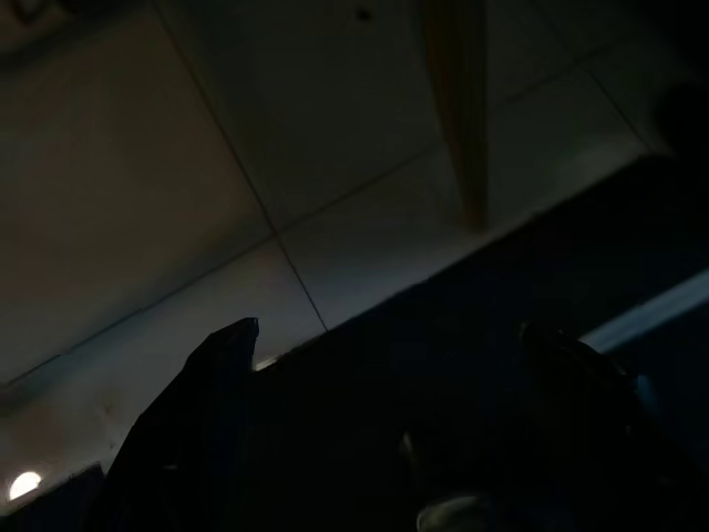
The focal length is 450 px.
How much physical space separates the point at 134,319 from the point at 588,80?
2.084 ft

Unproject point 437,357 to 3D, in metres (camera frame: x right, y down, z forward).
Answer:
(0.087, 0.104, 0.498)

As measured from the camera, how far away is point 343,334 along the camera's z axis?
1.678ft

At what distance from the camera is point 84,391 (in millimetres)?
514

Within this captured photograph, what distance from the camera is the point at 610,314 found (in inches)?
19.46

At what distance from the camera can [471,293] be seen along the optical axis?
0.51 metres

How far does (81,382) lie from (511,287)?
0.51 m

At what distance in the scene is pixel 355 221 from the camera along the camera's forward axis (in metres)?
0.54

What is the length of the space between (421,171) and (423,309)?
16.9 centimetres

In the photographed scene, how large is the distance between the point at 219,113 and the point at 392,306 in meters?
0.33

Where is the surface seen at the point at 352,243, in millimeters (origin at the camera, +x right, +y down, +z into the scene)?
(-7, -24, 536)

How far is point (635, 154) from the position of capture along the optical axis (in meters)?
0.54

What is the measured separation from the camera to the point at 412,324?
0.51 metres

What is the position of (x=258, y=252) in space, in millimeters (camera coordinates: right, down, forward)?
(-120, -14, 540)

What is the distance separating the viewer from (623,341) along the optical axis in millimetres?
485

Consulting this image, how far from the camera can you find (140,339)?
524 mm

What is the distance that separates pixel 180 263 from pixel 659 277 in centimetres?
55.1
